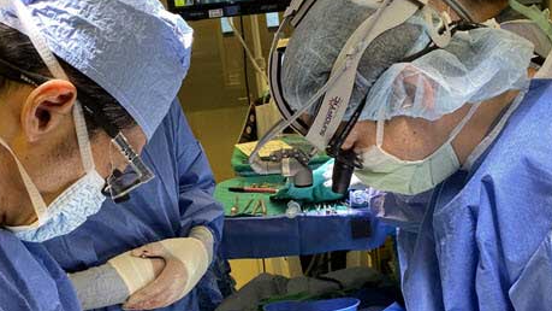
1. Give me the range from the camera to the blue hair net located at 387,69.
92.0 centimeters.
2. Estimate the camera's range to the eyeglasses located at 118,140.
85.2 centimeters.
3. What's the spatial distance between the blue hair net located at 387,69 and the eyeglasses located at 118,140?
30.9 centimeters.
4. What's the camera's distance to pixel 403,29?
92.7 centimeters.
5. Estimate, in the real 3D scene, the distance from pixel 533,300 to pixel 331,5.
39.5 centimeters.
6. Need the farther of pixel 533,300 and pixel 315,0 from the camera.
Pixel 315,0.
